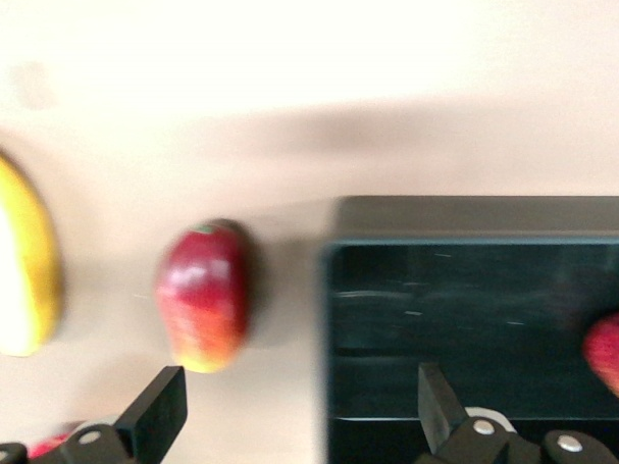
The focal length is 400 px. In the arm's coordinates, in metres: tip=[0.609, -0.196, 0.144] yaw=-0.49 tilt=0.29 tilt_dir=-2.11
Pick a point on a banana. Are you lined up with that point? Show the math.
Banana: pixel (31, 267)
Going straight down, the gripper lands at: (318, 230)
Gap right in the picture ≈ -0.209 m
Gap up in the picture ≈ -0.013 m
Picture right, in the arm's axes = (cos(yaw), sin(yaw)) = (cos(-0.49), sin(-0.49)) = (0.882, -0.471)
Picture up, in the arm's axes = (-sin(yaw), cos(yaw)) = (0.471, 0.882)
Move = gap right × picture right + gap up × picture up = -0.209 × (0.882, -0.471) + (-0.013) × (0.471, 0.882) = (-0.190, 0.087) m
New position = tip + move = (0.609, -0.196) + (-0.190, 0.087) = (0.419, -0.109) m
Distance to move = √((-0.190)² + 0.087²) = 0.209 m
Lined up (within 0.02 m)? 0.209 ≥ 0.02, so no
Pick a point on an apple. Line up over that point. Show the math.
Apple: pixel (617, 346)
Going straight down, the gripper lands at: (318, 230)
Gap right in the picture ≈ 0.227 m
Gap up in the picture ≈ -0.084 m
Picture right, in the arm's axes = (cos(yaw), sin(yaw)) = (cos(-0.49), sin(-0.49)) = (0.882, -0.471)
Picture up, in the arm's axes = (-sin(yaw), cos(yaw)) = (0.471, 0.882)
Move = gap right × picture right + gap up × picture up = 0.227 × (0.882, -0.471) + (-0.084) × (0.471, 0.882) = (0.161, -0.181) m
New position = tip + move = (0.609, -0.196) + (0.161, -0.181) = (0.770, -0.377) m
Distance to move = √(0.161² + (-0.181)²) = 0.242 m
Lined up to begin with (within 0.02 m)? 0.242 ≥ 0.02, so no
